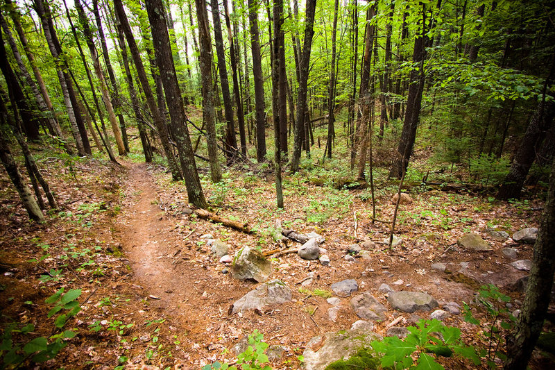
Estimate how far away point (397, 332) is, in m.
3.164
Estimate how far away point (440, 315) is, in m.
3.445
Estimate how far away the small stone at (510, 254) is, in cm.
486.5
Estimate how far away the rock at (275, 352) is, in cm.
301.4
